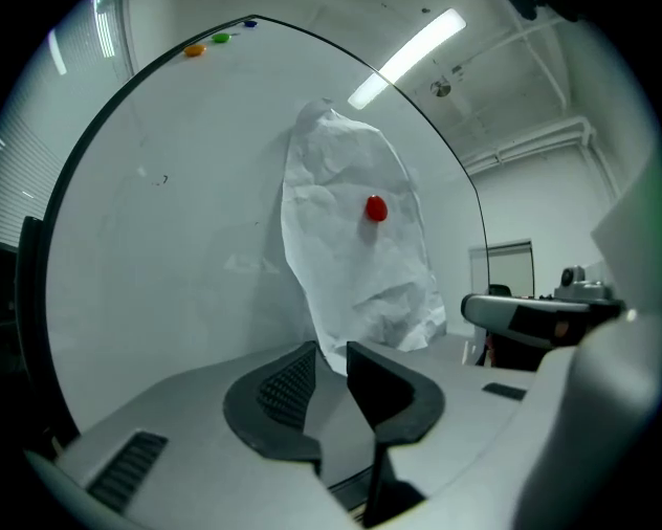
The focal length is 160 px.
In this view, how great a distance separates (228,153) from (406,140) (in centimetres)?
31.9

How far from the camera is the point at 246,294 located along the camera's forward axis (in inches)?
3.86

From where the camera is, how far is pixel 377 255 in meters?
0.161

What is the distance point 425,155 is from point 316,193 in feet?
1.109

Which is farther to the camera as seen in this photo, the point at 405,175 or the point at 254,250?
the point at 405,175

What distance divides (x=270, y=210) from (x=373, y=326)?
5.38 inches

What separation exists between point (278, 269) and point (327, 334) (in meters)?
0.064

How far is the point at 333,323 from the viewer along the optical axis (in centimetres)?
12.5

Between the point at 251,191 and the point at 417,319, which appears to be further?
the point at 417,319

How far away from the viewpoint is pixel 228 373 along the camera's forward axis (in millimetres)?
85

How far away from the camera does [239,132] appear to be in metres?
0.099

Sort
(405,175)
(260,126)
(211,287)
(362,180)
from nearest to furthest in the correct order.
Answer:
(211,287)
(260,126)
(362,180)
(405,175)

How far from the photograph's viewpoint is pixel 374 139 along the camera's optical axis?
17.3 cm

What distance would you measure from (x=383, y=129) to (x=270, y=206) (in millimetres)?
247

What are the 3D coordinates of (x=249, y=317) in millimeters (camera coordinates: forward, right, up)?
(98, -55, -36)

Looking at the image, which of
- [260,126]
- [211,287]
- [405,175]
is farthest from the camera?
[405,175]

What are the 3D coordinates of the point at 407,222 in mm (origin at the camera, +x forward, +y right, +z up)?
(200, 105, 58)

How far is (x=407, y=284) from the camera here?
17.9 centimetres

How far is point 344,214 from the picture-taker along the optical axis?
5.69 inches

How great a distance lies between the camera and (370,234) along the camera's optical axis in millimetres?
160

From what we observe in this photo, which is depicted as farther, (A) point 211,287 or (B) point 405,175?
(B) point 405,175

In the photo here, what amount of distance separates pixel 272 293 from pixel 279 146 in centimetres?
12.7

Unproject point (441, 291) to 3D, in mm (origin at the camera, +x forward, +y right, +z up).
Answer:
(247, 197, -48)
